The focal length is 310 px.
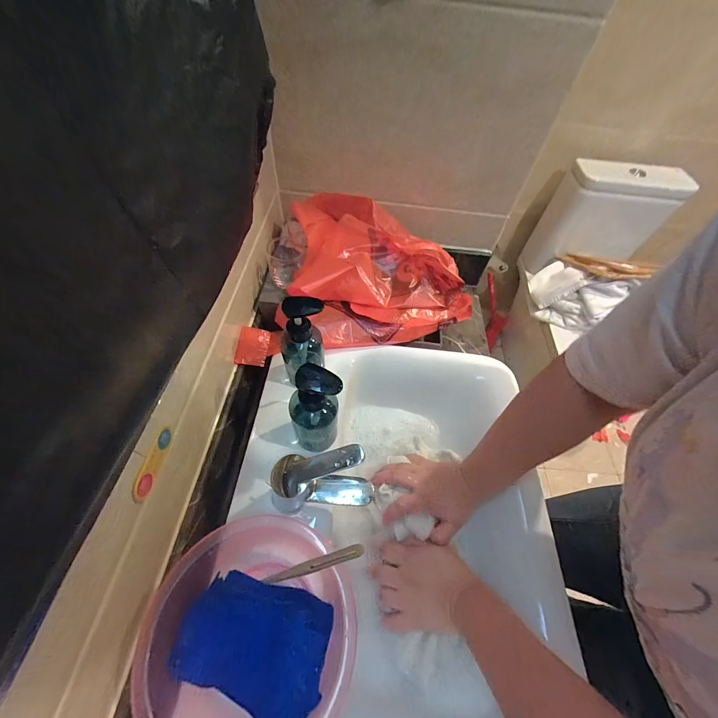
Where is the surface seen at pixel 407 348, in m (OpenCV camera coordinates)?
(0.092, -0.021, 0.592)

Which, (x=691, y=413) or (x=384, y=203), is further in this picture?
(x=384, y=203)

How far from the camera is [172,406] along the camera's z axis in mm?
365

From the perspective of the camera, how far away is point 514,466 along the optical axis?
42.6cm

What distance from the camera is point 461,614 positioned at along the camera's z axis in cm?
36.5

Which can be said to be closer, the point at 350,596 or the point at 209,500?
the point at 350,596

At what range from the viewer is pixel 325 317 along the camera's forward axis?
0.555 m

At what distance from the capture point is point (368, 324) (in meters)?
0.560

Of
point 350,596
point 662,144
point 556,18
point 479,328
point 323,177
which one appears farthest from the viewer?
point 662,144

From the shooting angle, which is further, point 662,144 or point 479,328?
point 662,144

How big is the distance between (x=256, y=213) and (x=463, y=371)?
50.0 centimetres

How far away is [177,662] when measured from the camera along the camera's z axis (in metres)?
0.306

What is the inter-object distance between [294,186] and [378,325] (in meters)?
0.386

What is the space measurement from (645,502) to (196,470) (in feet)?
1.579

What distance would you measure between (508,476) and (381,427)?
224 mm

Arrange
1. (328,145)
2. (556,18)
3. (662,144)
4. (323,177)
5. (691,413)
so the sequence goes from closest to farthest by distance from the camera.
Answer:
(691,413) → (556,18) → (328,145) → (323,177) → (662,144)

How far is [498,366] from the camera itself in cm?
57.1

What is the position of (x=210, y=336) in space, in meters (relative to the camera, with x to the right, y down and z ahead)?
(-0.225, -0.034, 0.472)

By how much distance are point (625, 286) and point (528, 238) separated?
18.39 inches

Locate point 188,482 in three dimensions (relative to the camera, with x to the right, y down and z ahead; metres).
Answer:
(-0.226, 0.164, 0.413)

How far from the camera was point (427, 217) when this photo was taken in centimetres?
71.0

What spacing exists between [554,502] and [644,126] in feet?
4.175

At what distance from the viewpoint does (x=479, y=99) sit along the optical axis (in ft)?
1.699
